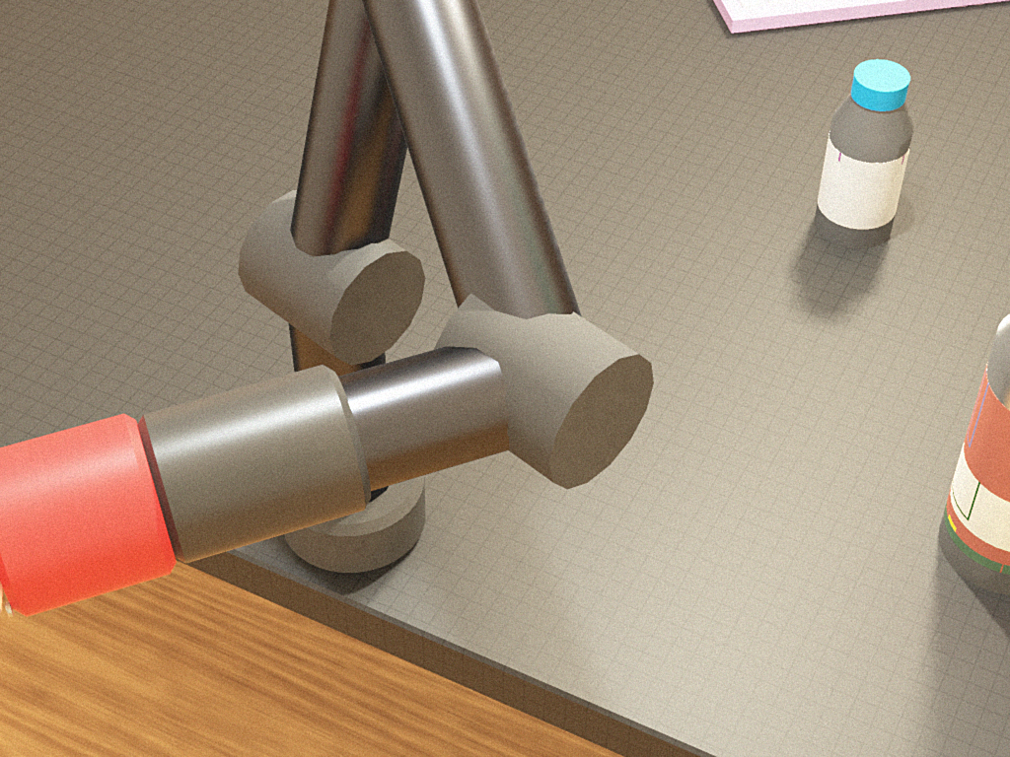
### Which object has the greater depth, the bottle near (866, 158) or the surface at (603, 740)?
the bottle near (866, 158)

### distance from camera to the surface at (332, 124)?
25.6 inches

### how far away is the surface at (629, 716) from the camera in this shot
29.2 inches

### Distance of the surface at (991, 405) from the lens?
28.8 inches

### How far do you reckon the surface at (182, 446) is from the bottle near (866, 158)?
20.1 inches

### How far into the scene is the surface at (351, 314), counting from the camera?
26.8 inches

### hey which is further back, the surface at (350, 551) or the surface at (182, 446)
the surface at (350, 551)

